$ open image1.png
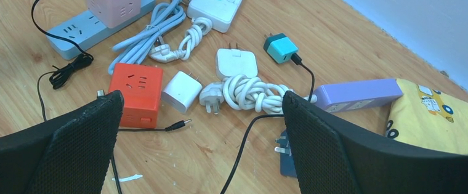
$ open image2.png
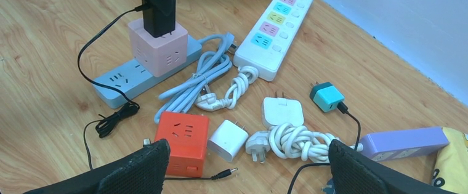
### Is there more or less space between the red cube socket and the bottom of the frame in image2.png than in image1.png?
Less.

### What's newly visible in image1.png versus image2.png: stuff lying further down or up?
Down.

